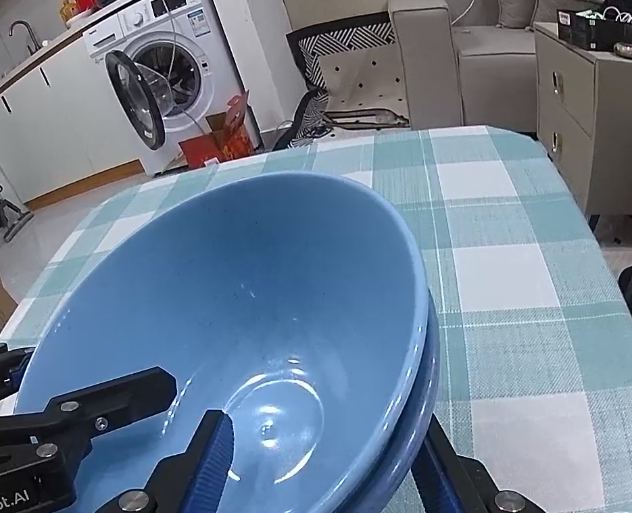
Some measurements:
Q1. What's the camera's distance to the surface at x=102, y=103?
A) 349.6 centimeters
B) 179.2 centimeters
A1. B)

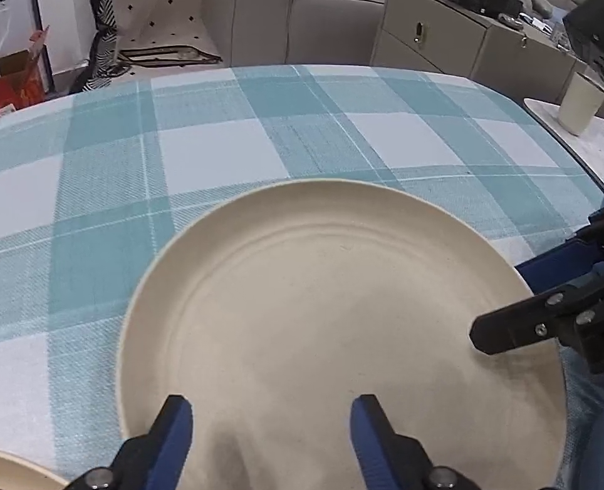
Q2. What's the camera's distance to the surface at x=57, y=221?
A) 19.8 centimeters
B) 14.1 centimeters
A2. A)

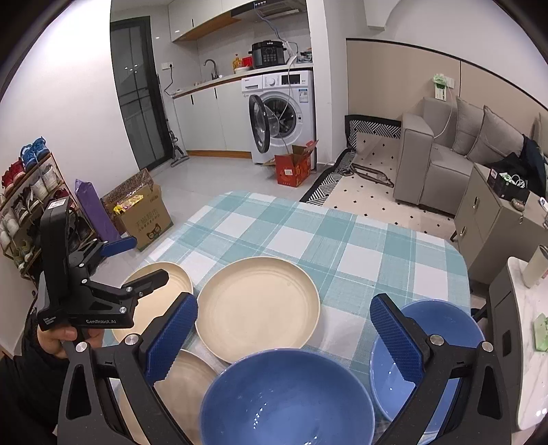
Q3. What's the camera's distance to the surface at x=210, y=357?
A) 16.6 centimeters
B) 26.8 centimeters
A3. B)

